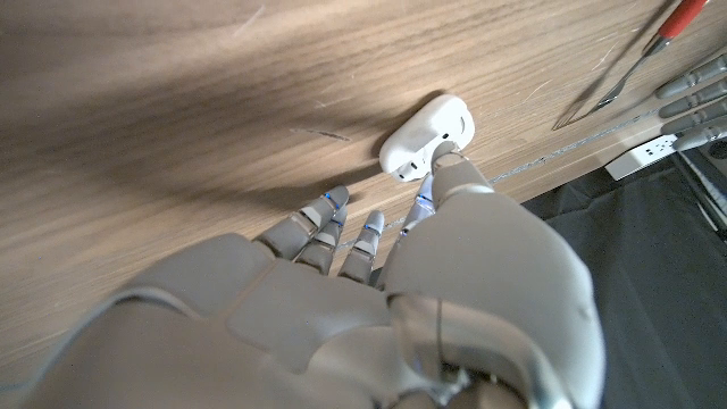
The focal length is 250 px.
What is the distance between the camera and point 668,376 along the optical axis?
1.493ft

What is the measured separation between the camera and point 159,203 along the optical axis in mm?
111

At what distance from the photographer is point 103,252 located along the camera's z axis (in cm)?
12.3

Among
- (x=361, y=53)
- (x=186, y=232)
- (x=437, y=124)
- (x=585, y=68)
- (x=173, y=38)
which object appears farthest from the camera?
(x=585, y=68)

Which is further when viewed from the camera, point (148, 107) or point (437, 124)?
point (437, 124)

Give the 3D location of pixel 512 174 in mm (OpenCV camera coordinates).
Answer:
(151, -38, 263)

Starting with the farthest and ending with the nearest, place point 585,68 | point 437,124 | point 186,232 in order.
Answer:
point 585,68
point 186,232
point 437,124

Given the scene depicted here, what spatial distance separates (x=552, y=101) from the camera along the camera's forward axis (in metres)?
0.171

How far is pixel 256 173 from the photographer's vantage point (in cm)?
11.9

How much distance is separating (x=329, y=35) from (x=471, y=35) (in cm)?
6.0

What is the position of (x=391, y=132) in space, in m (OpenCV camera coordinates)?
(0.012, -0.039, 0.131)

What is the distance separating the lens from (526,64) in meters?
0.130

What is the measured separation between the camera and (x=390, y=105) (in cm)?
11.6

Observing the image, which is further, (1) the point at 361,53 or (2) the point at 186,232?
(2) the point at 186,232

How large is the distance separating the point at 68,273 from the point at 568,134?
0.364 m

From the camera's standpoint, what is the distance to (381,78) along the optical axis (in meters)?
0.103

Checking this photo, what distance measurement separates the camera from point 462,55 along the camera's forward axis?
109 mm

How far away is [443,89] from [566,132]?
7.05 inches

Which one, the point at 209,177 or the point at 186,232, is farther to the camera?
the point at 186,232

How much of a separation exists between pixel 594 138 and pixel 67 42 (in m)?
0.380

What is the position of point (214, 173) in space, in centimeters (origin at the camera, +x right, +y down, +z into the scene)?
(-6.6, -1.6, 10.9)

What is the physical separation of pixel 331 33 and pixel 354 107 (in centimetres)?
3.1
